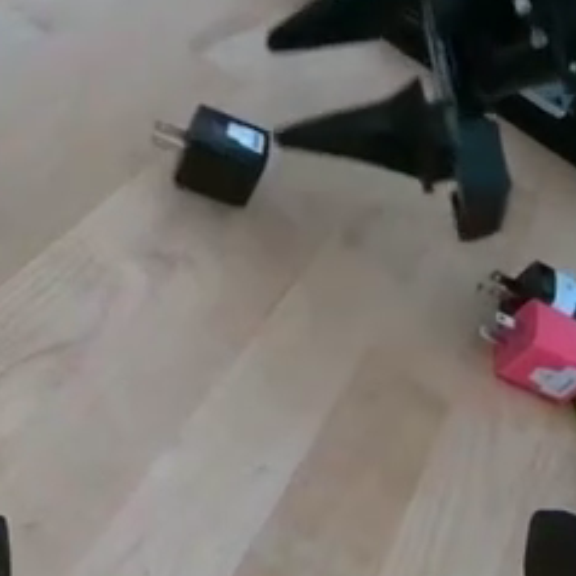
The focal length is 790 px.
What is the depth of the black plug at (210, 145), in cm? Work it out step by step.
True size ≈ 3.7 cm
Endpoints: (192, 189), (223, 115)
Size in the image = √((223 − 192)² + (189 − 115)²) = 80 px
Depth = focal length × true size ÷ size in the image = 790 × 3.7 ÷ 80 = 36.5 cm
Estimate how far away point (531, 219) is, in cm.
48.7
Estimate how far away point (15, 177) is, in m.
0.356
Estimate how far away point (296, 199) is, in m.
0.418
